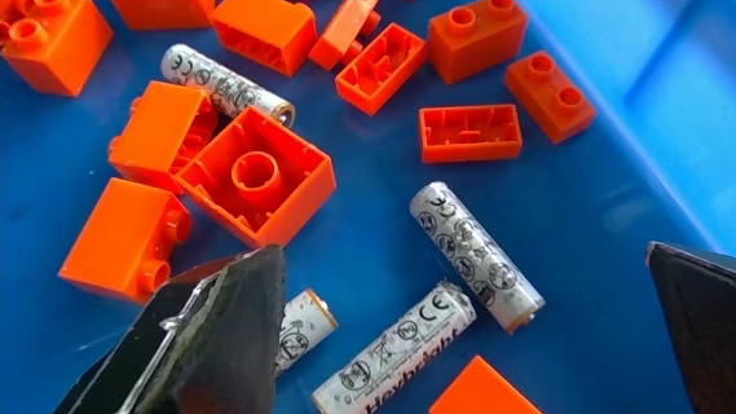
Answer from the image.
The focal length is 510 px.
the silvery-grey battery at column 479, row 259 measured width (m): 0.013
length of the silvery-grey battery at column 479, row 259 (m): 0.046
